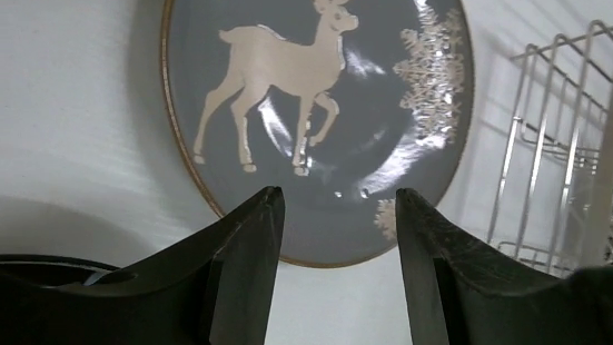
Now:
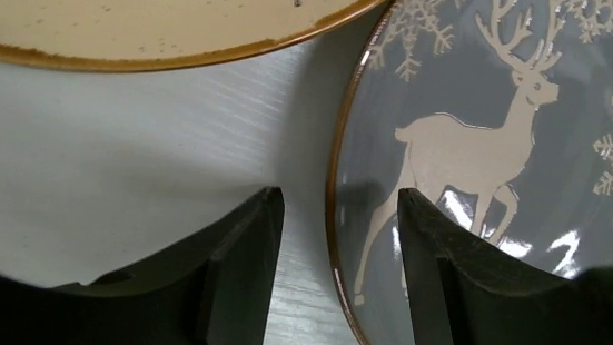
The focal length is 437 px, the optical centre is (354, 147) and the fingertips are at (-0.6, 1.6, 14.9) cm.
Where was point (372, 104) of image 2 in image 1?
[194, 5]
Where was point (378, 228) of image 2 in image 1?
[214, 107]
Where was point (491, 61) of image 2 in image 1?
out of view
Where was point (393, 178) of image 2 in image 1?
[222, 71]
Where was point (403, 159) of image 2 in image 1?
[229, 57]
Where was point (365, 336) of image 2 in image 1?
[208, 192]
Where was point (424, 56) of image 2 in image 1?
out of view
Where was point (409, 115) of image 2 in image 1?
[230, 21]
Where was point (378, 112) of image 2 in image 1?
[201, 14]
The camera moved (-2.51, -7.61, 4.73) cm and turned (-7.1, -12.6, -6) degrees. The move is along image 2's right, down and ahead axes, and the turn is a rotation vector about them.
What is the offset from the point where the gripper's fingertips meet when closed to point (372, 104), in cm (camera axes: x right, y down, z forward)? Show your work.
In image 1: (194, 5)
Lens distortion: small
Corrected for the turn = (194, 5) rotated by (7.1, 12.6, 6) degrees = (309, -60)
Disparity in y = -60 - 104 = -164 px
Pixels from centre = -60 - 147 = -207 px
Depth = (focal length * move down - pixels from centre * move ahead) / disparity = (437 * (-7.61) - (-207) * 4.73) / (-164) = (-3325.57 - (-979.11)) / (-164) = -2346.46 / (-164) = 14.3 cm
Right of the camera = (x - centre x) * depth / focal length = (372 - 354) * 14.3 / 437 = 0.6 cm
Down from the camera = (y - centre y) * depth / focal length = (104 - 147) * 14.3 / 437 = -1.4 cm
From the fingertips = (right, down, depth) - fingertips = (0.6, -1.4, 14.3) - (-0.6, 1.6, 14.9) = (1.2, -3.0, -0.6) cm
Between the fingers? no
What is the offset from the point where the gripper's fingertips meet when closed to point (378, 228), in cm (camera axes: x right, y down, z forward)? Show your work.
In image 1: (214, 107)
Lens distortion: small
Corrected for the turn = (214, 107) rotated by (7.1, 12.6, 6) degrees = (320, 45)
Disparity in y = 45 - 228 = -183 px
Pixels from centre = 45 - 147 = -102 px
Depth = (focal length * move down - pixels from centre * move ahead) / disparity = (437 * (-7.61) - (-102) * 4.73) / (-183) = (-3325.57 - (-482.46)) / (-183) = -2843.11 / (-183) = 15.5 cm
Right of the camera = (x - centre x) * depth / focal length = (378 - 354) * 15.5 / 437 = 0.9 cm
Down from the camera = (y - centre y) * depth / focal length = (228 - 147) * 15.5 / 437 = 2.9 cm
From the fingertips = (right, down, depth) - fingertips = (0.9, 2.9, 15.5) - (-0.6, 1.6, 14.9) = (1.5, 1.3, 0.6) cm
Between the fingers? maybe
